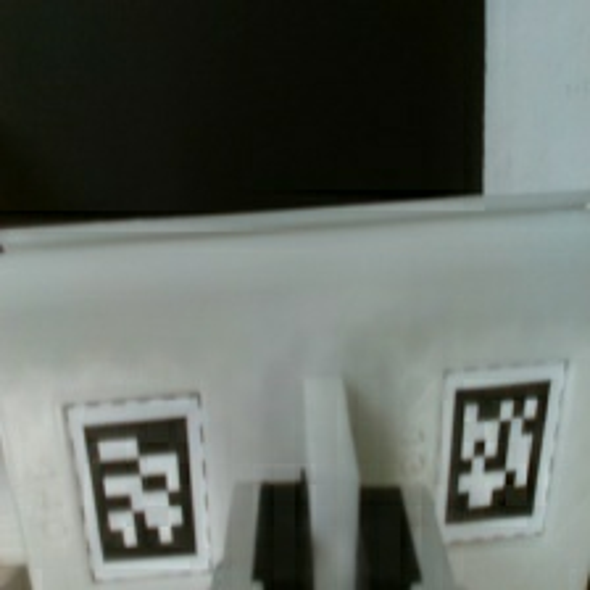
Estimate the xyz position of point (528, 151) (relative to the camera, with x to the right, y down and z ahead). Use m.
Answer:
(0.076, -0.026, 0.139)

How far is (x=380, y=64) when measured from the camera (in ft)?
0.42

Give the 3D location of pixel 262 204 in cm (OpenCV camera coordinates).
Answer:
(-1.2, -1.6, 13.4)

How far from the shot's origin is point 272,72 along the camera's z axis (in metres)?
0.13

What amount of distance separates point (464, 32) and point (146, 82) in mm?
98

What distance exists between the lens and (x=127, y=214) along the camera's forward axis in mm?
131

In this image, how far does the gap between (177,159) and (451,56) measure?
0.287 ft

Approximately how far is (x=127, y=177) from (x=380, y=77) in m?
0.08

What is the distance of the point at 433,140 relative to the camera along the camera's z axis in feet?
0.44

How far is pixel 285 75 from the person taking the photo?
0.13m

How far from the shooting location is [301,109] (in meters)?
0.13

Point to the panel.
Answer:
[264,317]

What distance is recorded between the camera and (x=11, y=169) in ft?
0.41

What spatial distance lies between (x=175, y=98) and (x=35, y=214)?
48mm

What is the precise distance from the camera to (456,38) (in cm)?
13.0
